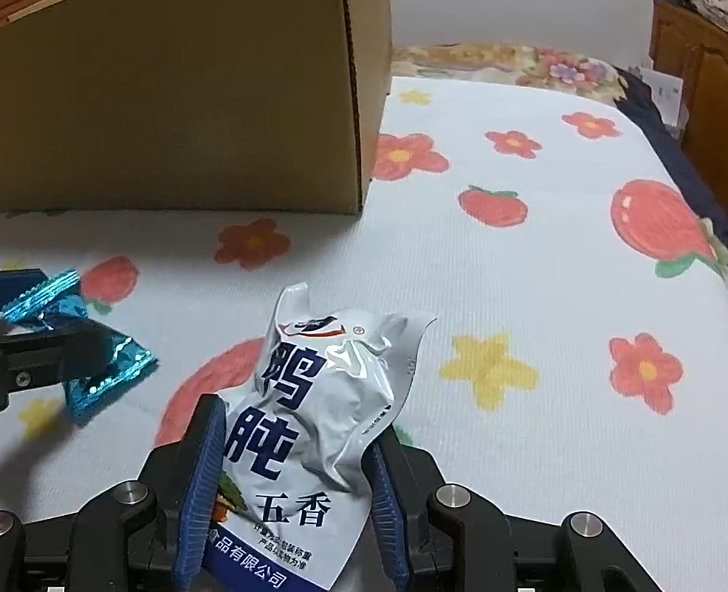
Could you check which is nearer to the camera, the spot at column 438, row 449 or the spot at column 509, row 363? The spot at column 438, row 449.
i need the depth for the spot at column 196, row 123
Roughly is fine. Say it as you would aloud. Eighteen centimetres.
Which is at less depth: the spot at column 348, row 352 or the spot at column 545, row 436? The spot at column 348, row 352.
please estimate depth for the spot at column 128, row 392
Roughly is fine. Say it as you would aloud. Fourteen centimetres.
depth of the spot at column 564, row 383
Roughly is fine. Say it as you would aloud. Fourteen centimetres.
